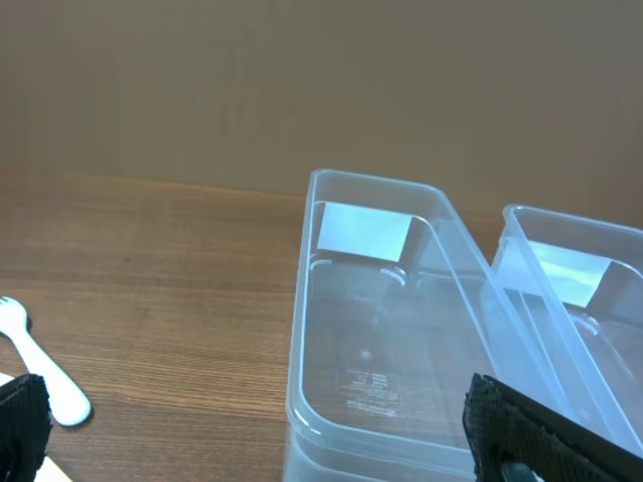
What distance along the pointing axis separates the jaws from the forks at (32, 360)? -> approx. 6.7 in
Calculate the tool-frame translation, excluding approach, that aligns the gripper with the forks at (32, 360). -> 6.4 in to the left, 5.5 in down
